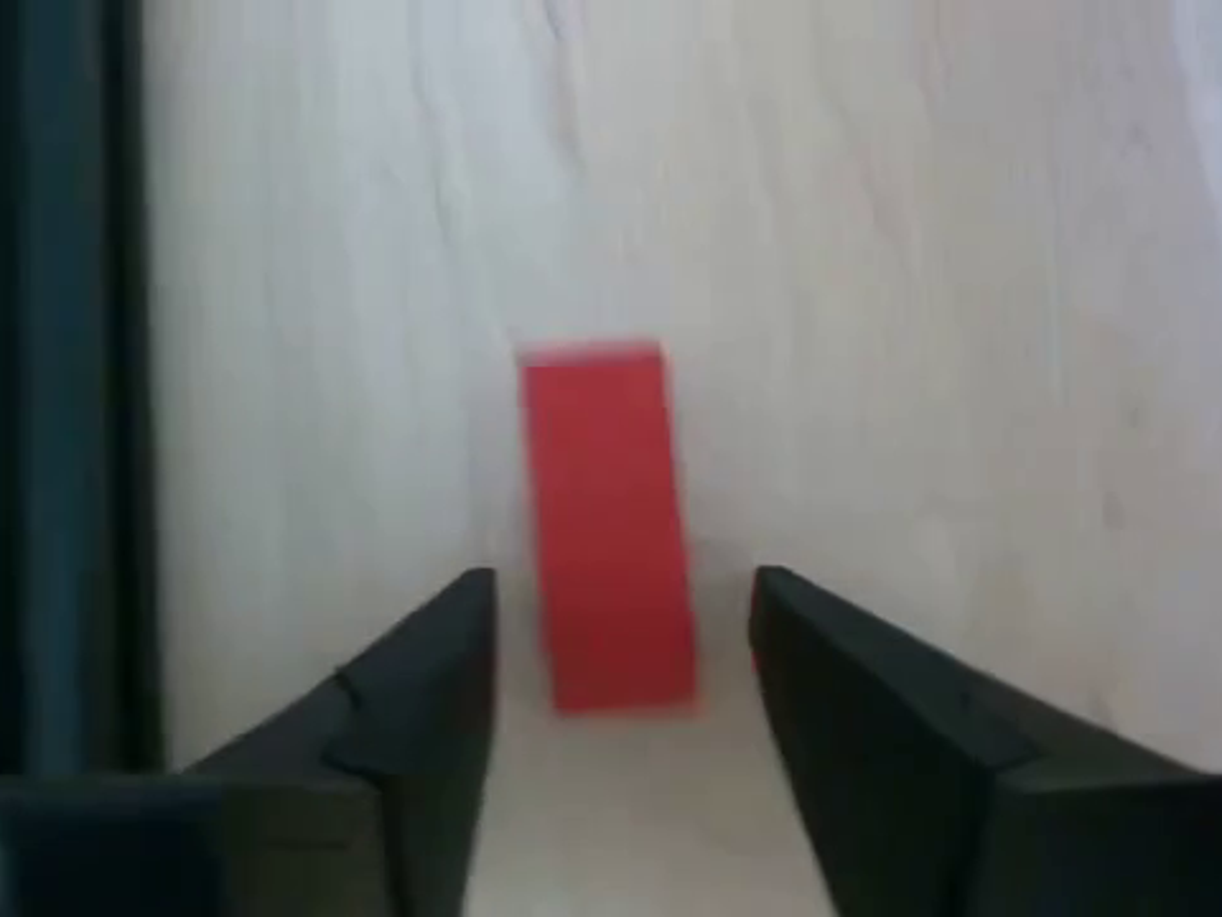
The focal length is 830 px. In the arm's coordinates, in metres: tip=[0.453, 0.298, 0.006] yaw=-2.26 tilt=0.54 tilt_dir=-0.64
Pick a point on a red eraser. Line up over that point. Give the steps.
Red eraser: pixel (612, 526)
Where the gripper would land: (630, 609)
Gap right in the image ≈ -0.003 m
Gap up in the image ≈ 0.011 m
Image right, in the arm's axes = (cos(yaw), sin(yaw)) = (cos(-2.26), sin(-2.26)) = (-0.636, -0.772)
Image up, in the arm's axes = (-sin(yaw), cos(yaw)) = (0.772, -0.636)
Move = gap right × image right + gap up × image up = -0.003 × (-0.636, -0.772) + 0.011 × (0.772, -0.636) = (0.010, -0.005) m
New position = tip + move = (0.453, 0.298) + (0.010, -0.005) = (0.463, 0.293) m
Length of the move = √(0.010² + (-0.005)²) = 0.011 m
Already lined up (within 0.02 m)? 0.011 < 0.02, so yes
